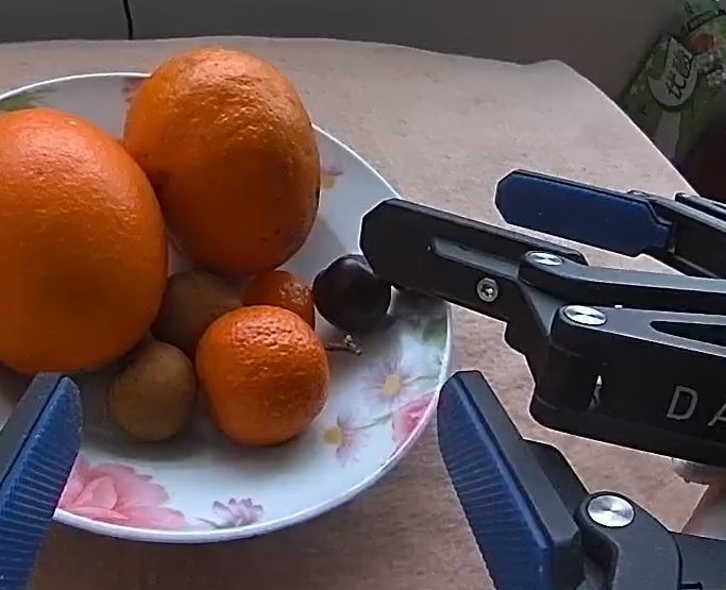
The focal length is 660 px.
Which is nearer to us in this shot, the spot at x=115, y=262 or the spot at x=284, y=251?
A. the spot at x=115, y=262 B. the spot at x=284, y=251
A. the spot at x=115, y=262
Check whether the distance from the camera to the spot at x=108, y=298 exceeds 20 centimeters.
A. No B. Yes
A. No
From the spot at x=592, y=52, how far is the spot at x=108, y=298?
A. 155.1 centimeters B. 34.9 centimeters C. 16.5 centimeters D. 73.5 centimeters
D. 73.5 centimeters
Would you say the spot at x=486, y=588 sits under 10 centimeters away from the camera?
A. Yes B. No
B. No
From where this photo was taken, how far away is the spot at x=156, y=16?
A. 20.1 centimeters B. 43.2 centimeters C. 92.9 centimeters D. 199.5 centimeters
B. 43.2 centimeters
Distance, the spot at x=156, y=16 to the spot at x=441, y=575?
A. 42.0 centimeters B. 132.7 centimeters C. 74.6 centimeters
A. 42.0 centimeters
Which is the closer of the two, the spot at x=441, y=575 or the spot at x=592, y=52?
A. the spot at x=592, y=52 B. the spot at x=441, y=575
B. the spot at x=441, y=575
